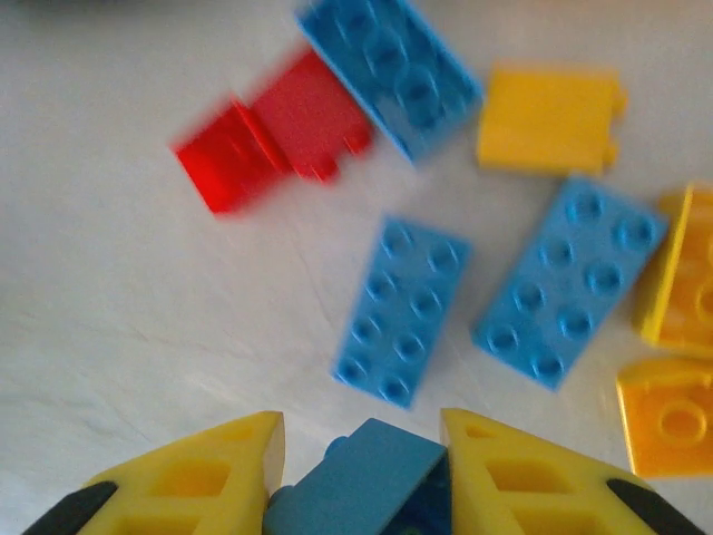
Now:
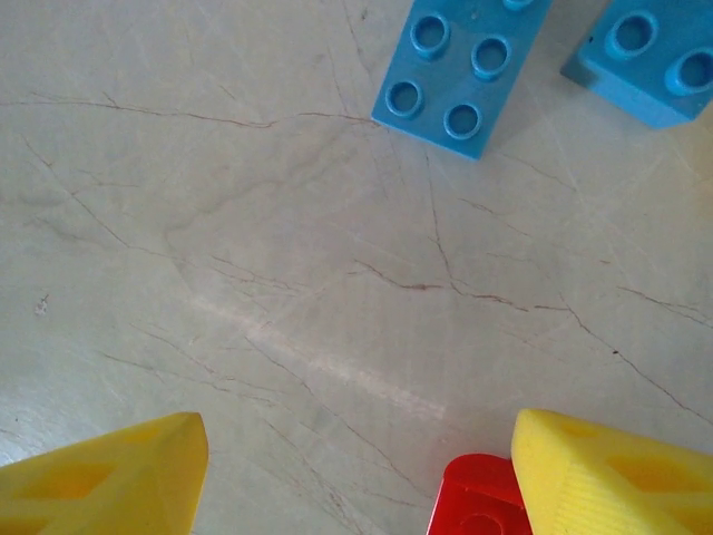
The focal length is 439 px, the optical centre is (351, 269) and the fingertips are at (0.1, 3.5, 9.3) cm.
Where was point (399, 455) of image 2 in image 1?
out of view
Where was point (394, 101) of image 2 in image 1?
[346, 374]
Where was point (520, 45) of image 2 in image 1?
[430, 337]
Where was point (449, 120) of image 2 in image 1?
[383, 387]
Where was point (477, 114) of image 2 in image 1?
[402, 387]
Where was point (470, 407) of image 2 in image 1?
out of view
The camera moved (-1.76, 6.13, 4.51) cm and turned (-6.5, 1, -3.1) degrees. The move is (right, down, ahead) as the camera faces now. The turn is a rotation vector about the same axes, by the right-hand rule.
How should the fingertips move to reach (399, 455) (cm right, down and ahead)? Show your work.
Match in image 1: out of view, so can't triangulate
Estimated depth ~ 15.8 cm
Right of the camera = (x - centre x) * depth / focal length = (399 - 351) * 15.8 / 439 = 1.7 cm
Down from the camera = (y - centre y) * depth / focal length = (455 - 269) * 15.8 / 439 = 6.7 cm
From the fingertips = (right, down, depth) - fingertips = (1.7, 6.7, 15.8) - (0.1, 3.5, 9.3) = (1.6, 3.2, 6.5) cm
If I closed now, would that point be between the fingertips? no
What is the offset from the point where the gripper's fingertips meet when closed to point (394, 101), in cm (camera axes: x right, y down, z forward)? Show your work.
Match in image 1: (346, 374)
Lens distortion: small
Without the rotation = (346, 374) rotated by (6.5, -1, 3.1) degrees = (334, 322)
Disparity in y = 322 - 101 = 221 px
Pixels from centre = 322 - 269 = 53 px
Depth = (focal length * move down - pixels from centre * move ahead) / disparity = (439 * 6.13 - 53 * 4.51) / 221 = (2691.07 - 239.03) / 221 = 2452.04 / 221 = 11.1 cm
Right of the camera = (x - centre x) * depth / focal length = (394 - 351) * 11.1 / 439 = 1.1 cm
Down from the camera = (y - centre y) * depth / focal length = (101 - 269) * 11.1 / 439 = -4.2 cm
From the fingertips = (right, down, depth) - fingertips = (1.1, -4.2, 11.1) - (0.1, 3.5, 9.3) = (1.0, -7.7, 1.8) cm
If I closed now, would that point be between the fingertips? no
